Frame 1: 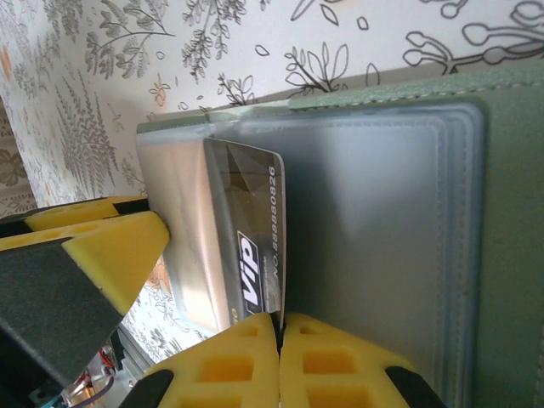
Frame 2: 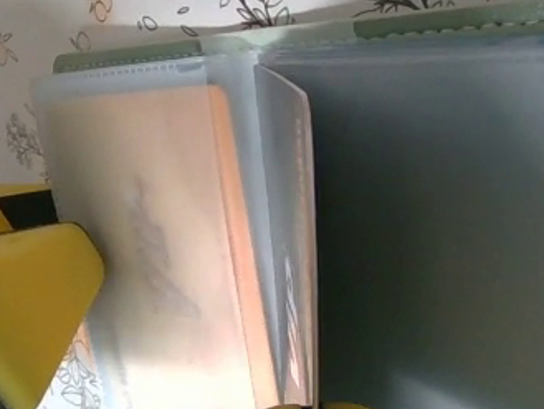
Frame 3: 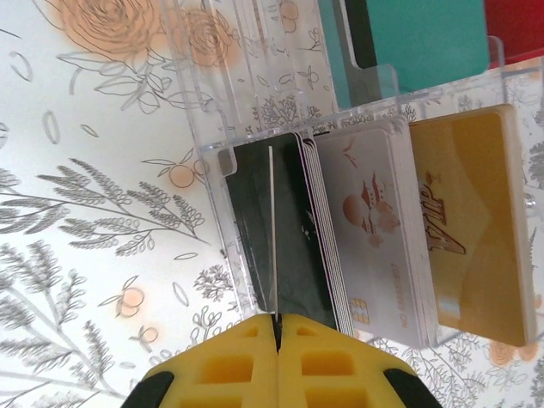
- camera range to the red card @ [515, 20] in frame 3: 4.2 inches
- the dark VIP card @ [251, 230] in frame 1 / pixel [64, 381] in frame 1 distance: 3.7 inches
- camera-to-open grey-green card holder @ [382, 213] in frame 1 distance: 2.8 inches
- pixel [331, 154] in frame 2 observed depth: 4.0 inches
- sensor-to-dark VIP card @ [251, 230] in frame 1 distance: 4.0 inches
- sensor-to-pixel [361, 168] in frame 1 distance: 2.9 inches
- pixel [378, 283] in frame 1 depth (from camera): 3.1 inches
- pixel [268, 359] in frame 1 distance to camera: 2.6 inches
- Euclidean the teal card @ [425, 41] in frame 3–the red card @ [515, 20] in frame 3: 1.0 inches
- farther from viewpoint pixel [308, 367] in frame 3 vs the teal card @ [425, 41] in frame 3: the teal card @ [425, 41] in frame 3
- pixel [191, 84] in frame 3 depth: 6.3 inches
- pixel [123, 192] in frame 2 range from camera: 5.8 inches
